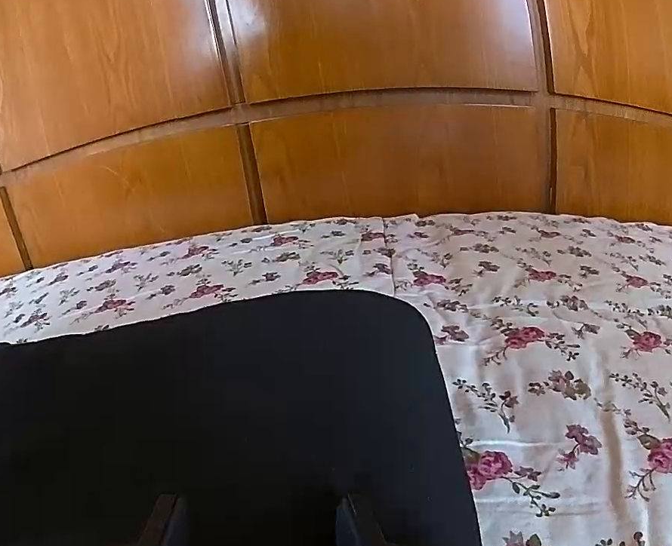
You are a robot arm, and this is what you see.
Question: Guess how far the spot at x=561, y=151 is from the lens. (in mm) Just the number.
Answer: 555

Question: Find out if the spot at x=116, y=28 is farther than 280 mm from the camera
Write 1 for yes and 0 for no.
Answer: 1

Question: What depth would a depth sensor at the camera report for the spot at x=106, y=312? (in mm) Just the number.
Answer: 395

